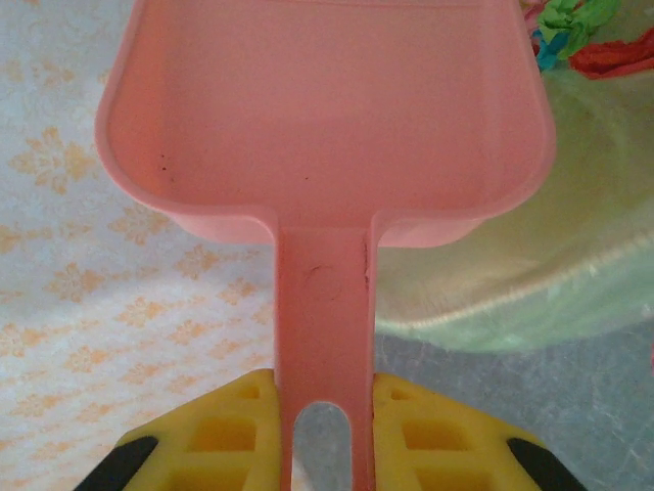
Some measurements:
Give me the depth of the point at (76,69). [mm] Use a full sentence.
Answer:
Looking through the camera, the point at (76,69) is about 273 mm away.
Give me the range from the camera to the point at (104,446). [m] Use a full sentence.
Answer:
The point at (104,446) has a depth from the camera of 0.659 m.
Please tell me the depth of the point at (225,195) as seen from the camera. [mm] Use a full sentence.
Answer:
Looking through the camera, the point at (225,195) is about 140 mm away.
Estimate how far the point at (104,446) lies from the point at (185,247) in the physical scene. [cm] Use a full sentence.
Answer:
Measured in 3D, the distance from the point at (185,247) to the point at (104,446) is 45.6 cm.
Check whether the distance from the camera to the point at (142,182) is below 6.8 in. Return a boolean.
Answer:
true
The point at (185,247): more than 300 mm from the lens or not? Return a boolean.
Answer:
true
